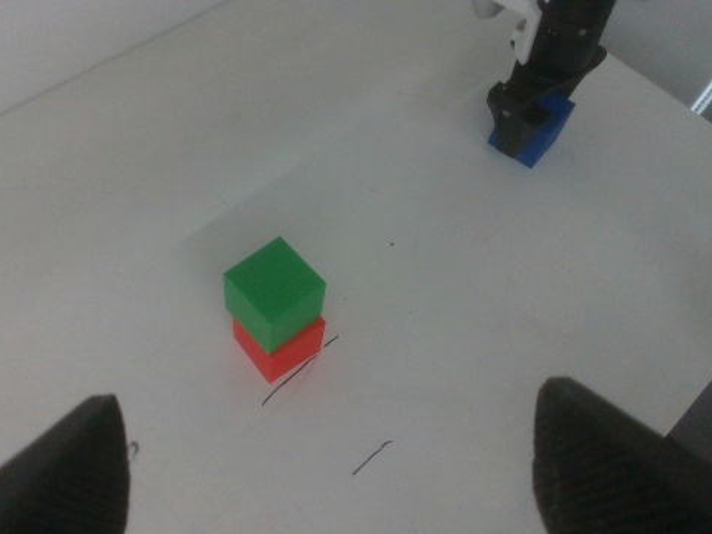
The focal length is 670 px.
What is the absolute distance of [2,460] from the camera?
0.47 metres

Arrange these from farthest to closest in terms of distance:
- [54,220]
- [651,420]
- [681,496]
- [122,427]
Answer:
[54,220] > [651,420] > [122,427] > [681,496]

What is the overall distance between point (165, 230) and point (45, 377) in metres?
0.16

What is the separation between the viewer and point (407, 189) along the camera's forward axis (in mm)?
633

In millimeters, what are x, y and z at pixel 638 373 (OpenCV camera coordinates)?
(225, 85, 551)

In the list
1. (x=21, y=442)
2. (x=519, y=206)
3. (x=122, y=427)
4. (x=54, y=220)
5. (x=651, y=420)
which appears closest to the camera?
(x=122, y=427)

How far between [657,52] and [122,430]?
0.88 meters

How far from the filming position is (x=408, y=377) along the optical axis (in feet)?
1.74

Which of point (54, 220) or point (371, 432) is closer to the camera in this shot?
point (371, 432)

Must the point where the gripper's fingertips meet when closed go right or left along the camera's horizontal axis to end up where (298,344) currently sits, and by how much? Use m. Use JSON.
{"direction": "left", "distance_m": 0.039}

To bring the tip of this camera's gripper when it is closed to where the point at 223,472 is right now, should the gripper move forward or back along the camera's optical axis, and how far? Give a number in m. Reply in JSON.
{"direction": "forward", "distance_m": 0.358}

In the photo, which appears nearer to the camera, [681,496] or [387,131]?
[681,496]

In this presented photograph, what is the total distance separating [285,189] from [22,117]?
0.878ft

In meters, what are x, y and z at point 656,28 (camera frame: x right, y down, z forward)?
(0.357, -0.284, 0.826)

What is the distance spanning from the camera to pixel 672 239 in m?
0.63

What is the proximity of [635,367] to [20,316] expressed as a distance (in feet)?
1.63

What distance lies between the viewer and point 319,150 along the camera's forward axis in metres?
0.65

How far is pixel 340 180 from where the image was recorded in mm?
631

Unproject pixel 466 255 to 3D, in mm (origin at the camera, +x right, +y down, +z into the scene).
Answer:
(97, -10, 598)

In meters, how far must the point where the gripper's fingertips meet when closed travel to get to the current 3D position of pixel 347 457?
0.39

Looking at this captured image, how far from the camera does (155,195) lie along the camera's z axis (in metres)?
0.60

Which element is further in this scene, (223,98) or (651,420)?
(223,98)

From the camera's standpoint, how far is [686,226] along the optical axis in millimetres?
637

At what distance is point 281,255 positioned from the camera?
1.424ft

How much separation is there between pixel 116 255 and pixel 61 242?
0.165 feet

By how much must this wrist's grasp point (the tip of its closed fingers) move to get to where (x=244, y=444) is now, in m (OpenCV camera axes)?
(-0.080, 0.101, 0.371)

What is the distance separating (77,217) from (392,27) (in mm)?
402
